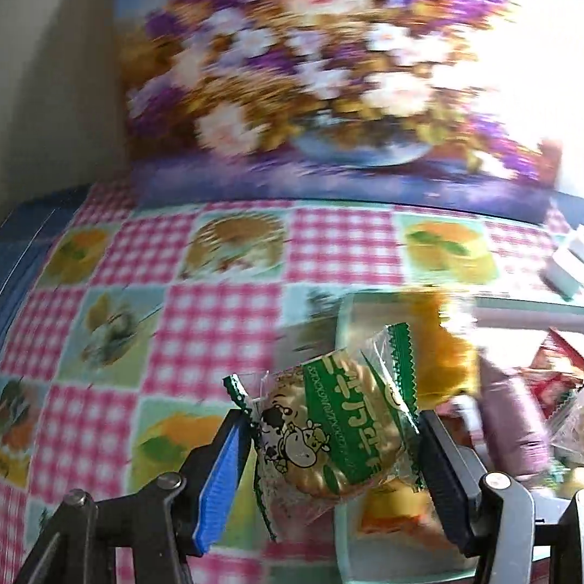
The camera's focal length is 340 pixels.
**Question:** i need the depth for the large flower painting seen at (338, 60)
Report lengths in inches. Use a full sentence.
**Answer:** The large flower painting seen at (338, 60) lies at roughly 11.1 in from the camera.

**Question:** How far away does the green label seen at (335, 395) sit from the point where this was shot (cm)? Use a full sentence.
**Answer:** The range from the camera to the green label seen at (335, 395) is 10.8 cm.

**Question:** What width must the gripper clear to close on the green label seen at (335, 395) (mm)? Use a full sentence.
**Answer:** Side to side, the width of the green label seen at (335, 395) is about 17 mm.

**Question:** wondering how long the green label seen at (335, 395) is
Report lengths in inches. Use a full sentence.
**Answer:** Lengthwise, the green label seen at (335, 395) comes in at around 1.7 in.

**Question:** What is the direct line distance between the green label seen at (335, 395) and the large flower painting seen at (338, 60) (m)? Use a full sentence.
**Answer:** Measured point to point, the green label seen at (335, 395) and the large flower painting seen at (338, 60) are 0.365 m apart.

